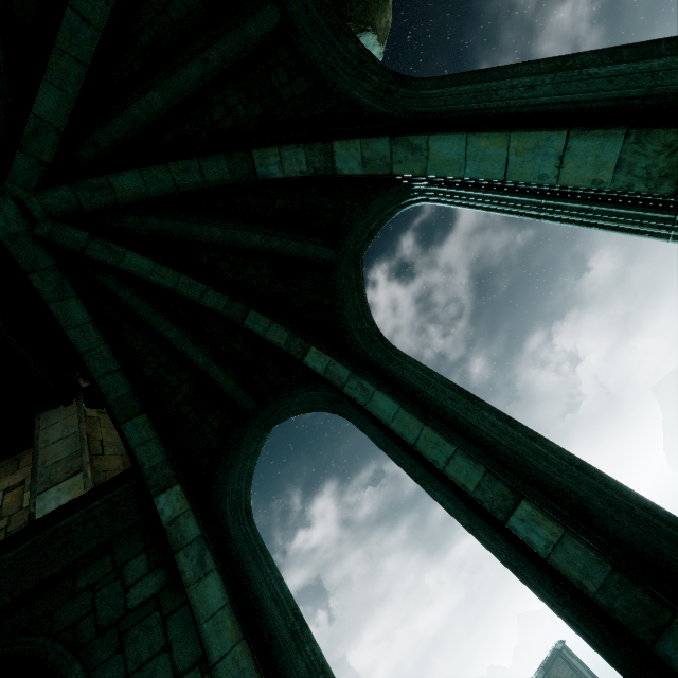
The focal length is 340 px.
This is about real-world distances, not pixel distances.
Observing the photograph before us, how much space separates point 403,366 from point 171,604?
4272 millimetres

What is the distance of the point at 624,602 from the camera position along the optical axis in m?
2.72

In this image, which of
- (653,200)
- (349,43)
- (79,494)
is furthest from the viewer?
(79,494)

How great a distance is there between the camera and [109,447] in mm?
6309

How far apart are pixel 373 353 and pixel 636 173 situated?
144 inches

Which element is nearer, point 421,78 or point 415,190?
point 421,78

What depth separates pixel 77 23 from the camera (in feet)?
12.5

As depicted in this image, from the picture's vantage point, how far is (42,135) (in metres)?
4.34

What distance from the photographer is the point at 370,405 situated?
481 cm

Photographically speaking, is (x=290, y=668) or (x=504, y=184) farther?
(x=290, y=668)

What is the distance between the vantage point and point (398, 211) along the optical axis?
16.3ft

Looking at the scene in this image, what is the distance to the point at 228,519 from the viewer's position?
5.10m

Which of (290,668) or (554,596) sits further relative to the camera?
(290,668)

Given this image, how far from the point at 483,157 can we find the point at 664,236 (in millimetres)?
1621

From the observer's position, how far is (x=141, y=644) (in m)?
3.91

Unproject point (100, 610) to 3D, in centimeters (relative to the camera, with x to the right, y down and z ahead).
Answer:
(-299, 340, 424)

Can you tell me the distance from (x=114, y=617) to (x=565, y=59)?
24.0 feet

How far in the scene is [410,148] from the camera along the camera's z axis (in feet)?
12.2

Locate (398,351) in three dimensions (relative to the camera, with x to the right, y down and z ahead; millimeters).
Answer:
(924, 188, 5234)

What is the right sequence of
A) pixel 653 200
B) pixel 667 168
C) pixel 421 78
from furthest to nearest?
pixel 421 78, pixel 653 200, pixel 667 168

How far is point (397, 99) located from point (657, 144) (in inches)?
104

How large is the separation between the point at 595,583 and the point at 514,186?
3.57 m

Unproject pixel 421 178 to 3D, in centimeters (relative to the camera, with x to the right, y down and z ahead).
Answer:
(96, -188, 397)
